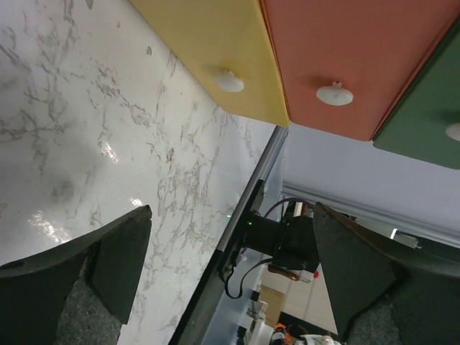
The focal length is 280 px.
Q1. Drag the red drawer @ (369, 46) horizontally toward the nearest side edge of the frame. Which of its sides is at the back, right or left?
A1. left

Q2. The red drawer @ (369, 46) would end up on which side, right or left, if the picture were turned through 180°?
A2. left

